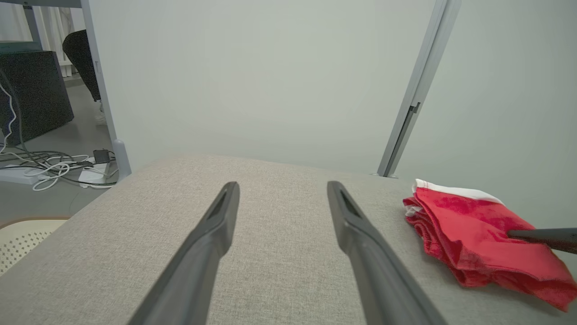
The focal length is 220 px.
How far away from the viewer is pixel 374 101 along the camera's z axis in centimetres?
68.3

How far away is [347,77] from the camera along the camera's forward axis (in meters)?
0.656

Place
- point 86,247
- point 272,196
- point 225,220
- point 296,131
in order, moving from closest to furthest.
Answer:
point 225,220, point 86,247, point 272,196, point 296,131

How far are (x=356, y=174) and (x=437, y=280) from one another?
10.63 inches

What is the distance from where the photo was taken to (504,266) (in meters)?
0.213

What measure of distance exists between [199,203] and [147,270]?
11.8 cm

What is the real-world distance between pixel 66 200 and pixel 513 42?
1647mm

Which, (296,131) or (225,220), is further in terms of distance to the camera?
(296,131)

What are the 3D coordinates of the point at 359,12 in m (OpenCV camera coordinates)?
(0.191, -0.421, 0.579)

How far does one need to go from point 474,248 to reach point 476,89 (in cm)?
64.5

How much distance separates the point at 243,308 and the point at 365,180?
0.355 metres

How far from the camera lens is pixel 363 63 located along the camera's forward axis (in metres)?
0.636

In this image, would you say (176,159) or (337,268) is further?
(176,159)

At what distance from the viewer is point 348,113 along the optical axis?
0.703 m

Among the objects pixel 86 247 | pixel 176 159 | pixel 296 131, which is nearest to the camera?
pixel 86 247

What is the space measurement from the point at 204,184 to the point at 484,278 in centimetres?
41.1

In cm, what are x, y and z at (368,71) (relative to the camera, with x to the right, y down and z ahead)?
(23.5, -29.1, 64.4)

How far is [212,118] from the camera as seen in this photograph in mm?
737

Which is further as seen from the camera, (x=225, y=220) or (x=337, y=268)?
(x=337, y=268)

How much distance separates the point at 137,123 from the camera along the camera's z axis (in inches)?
29.90

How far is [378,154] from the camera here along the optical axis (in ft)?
2.508

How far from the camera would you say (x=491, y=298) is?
238 mm

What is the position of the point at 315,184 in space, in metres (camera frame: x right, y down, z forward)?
(0.052, 0.027, 0.425)
